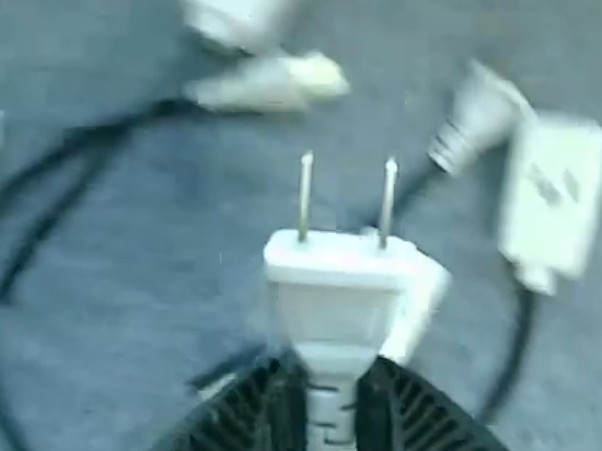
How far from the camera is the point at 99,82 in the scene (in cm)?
25.5

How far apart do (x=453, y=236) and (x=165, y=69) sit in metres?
0.125

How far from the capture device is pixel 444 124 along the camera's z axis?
243mm

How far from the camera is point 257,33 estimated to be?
0.242 m

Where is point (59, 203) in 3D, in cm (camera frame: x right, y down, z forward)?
(-8.7, -0.8, 24.9)

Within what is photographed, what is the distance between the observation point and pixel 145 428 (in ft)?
0.769

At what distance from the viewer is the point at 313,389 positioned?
11.9cm

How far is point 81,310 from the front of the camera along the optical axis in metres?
0.243

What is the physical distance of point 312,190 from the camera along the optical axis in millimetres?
244

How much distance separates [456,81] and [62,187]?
0.498 ft

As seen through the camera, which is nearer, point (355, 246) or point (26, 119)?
point (355, 246)

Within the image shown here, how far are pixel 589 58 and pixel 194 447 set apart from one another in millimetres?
217

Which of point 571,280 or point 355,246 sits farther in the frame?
point 571,280

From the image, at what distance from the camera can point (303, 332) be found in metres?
0.120

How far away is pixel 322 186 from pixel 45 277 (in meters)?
0.105

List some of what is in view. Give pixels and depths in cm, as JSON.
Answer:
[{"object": "held plug", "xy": [329, 293], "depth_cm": 11.6}]

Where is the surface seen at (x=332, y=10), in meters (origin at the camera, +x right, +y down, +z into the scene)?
(0.012, -0.083, 0.253)

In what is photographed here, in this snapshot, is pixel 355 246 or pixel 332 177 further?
pixel 332 177
